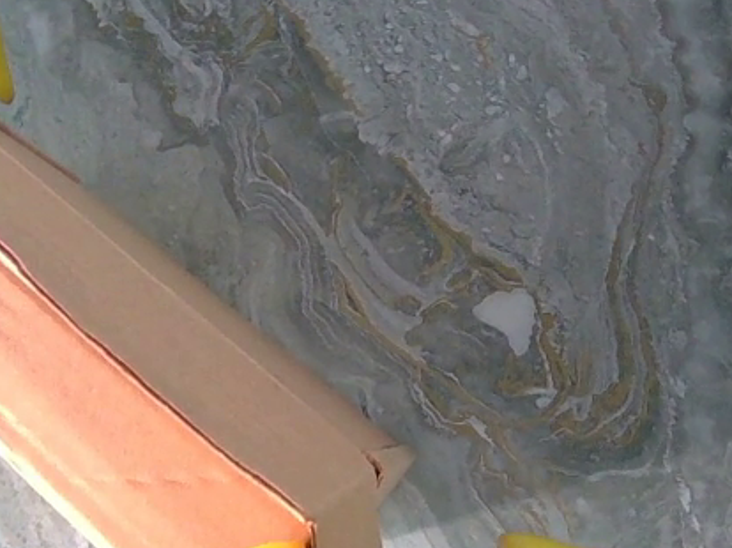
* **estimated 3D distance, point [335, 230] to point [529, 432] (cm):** 9.2
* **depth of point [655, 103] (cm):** 23.3
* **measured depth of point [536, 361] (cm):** 21.8
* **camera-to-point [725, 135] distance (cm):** 22.8
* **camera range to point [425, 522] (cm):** 21.1
